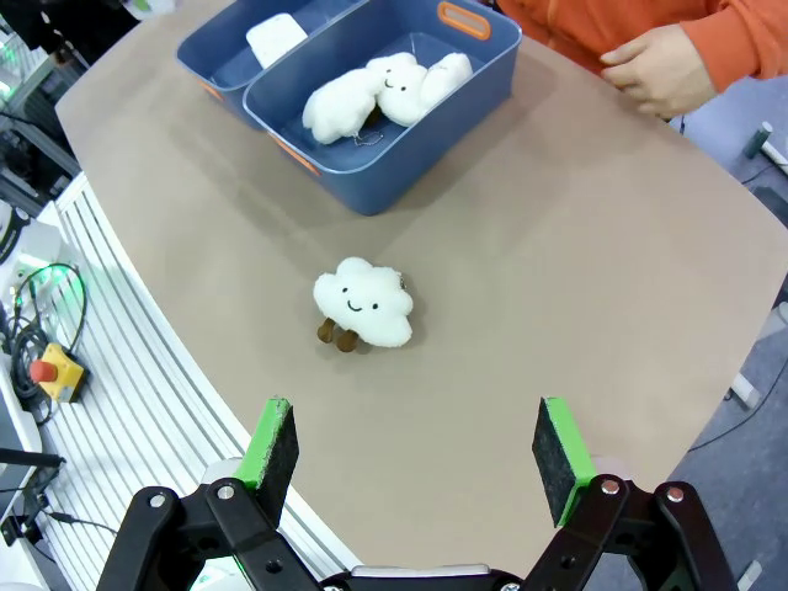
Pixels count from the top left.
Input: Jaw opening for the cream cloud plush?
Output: about 2.5 in
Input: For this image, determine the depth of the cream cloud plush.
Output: about 15.8 in
